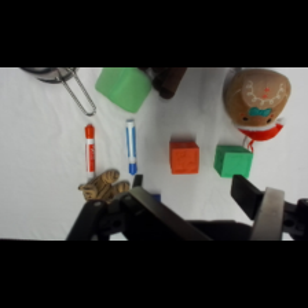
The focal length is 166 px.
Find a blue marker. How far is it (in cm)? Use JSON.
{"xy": [131, 146], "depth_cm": 36.7}
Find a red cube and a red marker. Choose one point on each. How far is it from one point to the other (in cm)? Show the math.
Red cube: pixel (184, 156), depth ≈ 34.1 cm
Red marker: pixel (90, 147), depth ≈ 37.2 cm
Difference across the image ≈ 20.7 cm
Depth difference = 37.2 − 34.1 = 3.1 cm
Total distance = √(difference across the image² + depth difference²) = √(20.7² + 3.1²) = 20.9 cm
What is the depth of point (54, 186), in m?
0.42
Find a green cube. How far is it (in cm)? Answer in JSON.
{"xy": [232, 161], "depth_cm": 34.2}
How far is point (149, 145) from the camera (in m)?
0.38
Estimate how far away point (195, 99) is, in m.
0.35
